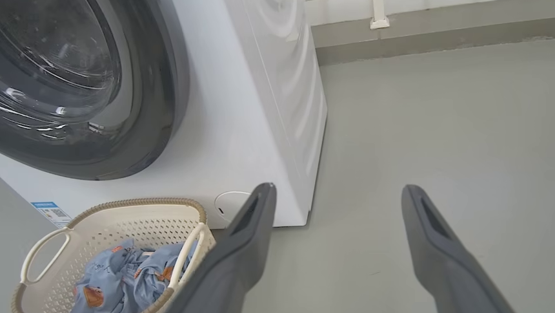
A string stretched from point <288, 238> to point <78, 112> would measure 401 millimetres.
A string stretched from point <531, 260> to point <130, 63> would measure 620 millimetres.
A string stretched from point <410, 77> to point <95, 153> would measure 823 millimetres.
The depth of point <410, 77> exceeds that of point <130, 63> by 514 millimetres.
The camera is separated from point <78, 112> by 533 millimetres.
